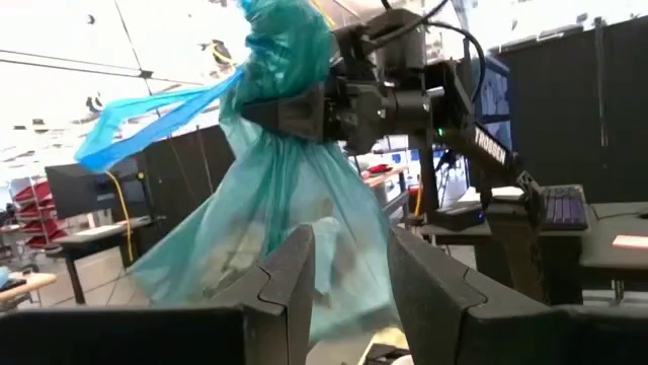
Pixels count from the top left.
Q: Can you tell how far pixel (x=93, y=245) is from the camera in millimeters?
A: 2329 millimeters.
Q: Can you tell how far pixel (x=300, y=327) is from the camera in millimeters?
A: 77 millimeters.
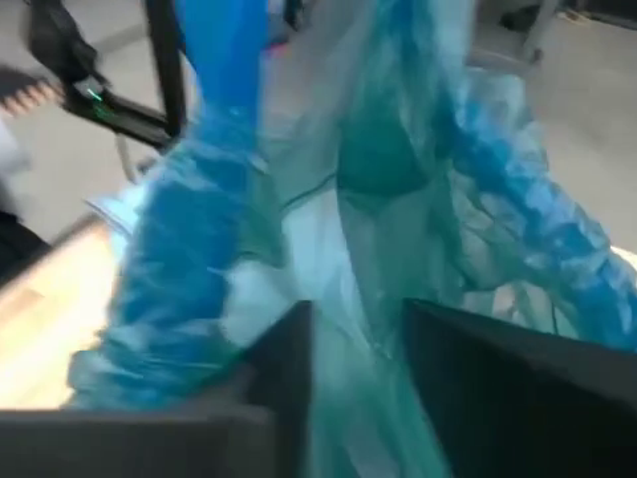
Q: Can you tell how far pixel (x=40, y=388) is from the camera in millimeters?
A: 446 millimeters.
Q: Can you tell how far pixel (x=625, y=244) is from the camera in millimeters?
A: 1858 millimeters.
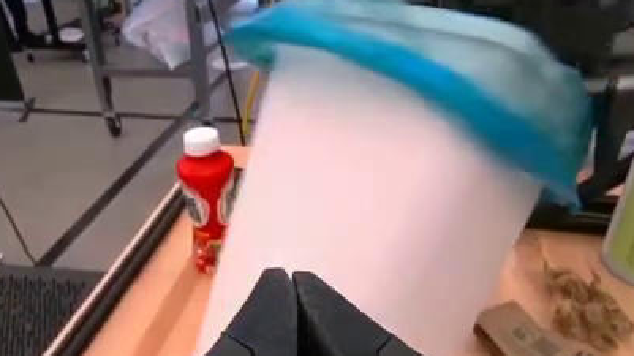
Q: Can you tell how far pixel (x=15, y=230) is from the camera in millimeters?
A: 2022 millimeters.
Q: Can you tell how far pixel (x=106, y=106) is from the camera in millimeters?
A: 2811 millimeters.
